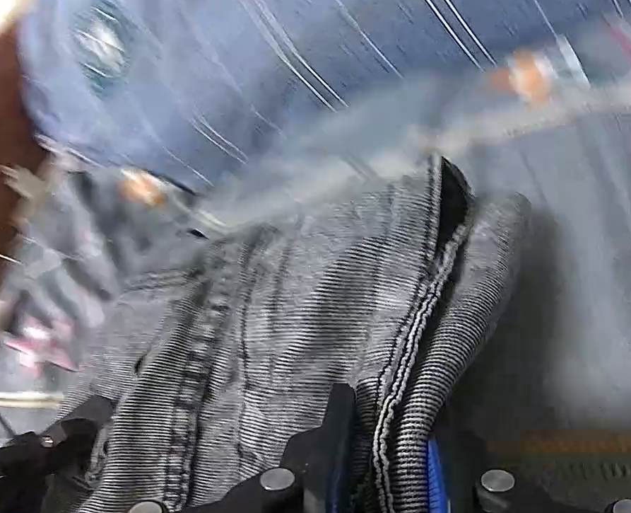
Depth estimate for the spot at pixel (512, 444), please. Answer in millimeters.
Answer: I'd estimate 131 mm.
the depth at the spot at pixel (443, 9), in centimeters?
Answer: That's 34.4 cm.
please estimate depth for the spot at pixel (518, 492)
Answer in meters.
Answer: Looks like 0.067 m.
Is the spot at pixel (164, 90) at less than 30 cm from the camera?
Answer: nope
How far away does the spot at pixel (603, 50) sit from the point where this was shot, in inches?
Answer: Close to 9.2 in.
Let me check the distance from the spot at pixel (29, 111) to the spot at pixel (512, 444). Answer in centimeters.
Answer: ~87.0 cm
